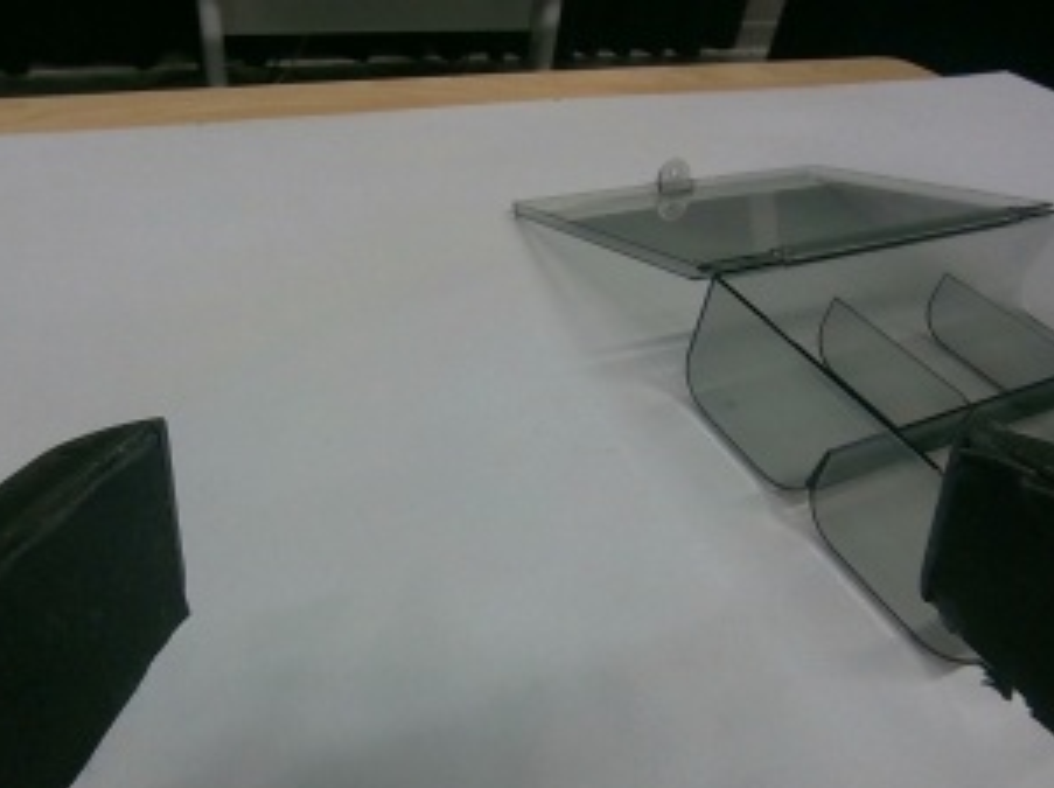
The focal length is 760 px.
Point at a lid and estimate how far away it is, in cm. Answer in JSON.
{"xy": [712, 225], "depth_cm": 34.2}
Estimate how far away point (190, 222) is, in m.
0.302
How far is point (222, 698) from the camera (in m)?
0.164
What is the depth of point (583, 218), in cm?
33.7
